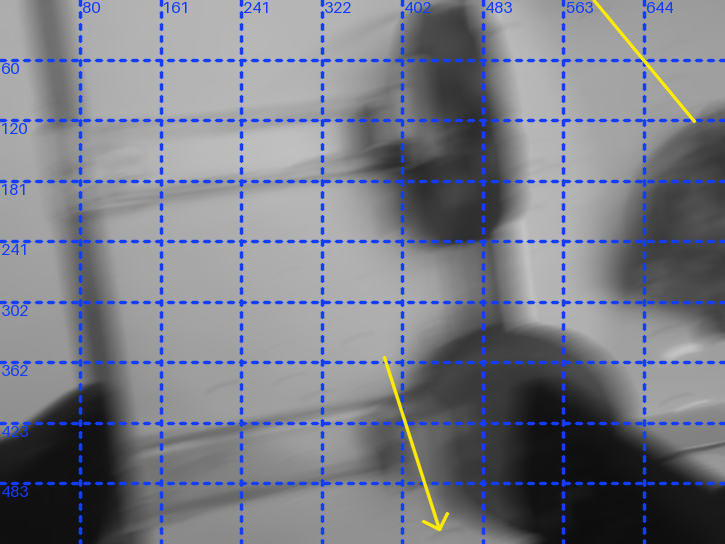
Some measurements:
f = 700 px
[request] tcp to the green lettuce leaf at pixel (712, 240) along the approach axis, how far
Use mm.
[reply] Something like 175 millimeters.
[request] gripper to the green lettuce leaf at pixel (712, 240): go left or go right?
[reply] The answer is right.
